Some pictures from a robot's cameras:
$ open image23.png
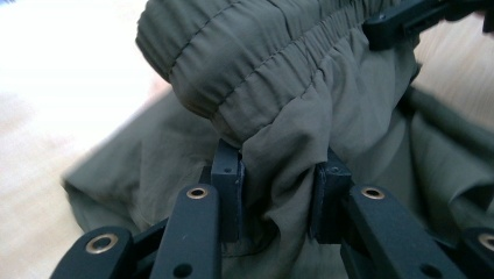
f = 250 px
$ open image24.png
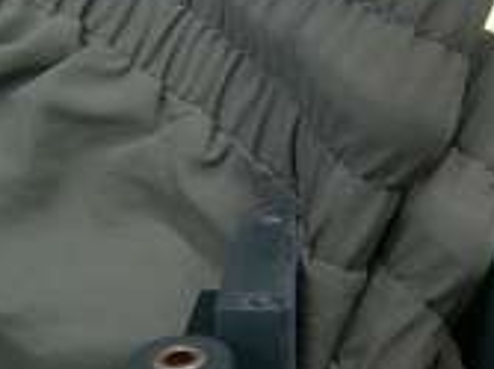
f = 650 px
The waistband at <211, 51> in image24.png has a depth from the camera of ten centimetres.
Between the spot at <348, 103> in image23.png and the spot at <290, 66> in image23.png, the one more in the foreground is the spot at <290, 66> in image23.png.
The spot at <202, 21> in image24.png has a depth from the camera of eleven centimetres.
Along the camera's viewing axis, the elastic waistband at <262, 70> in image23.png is nine centimetres out.
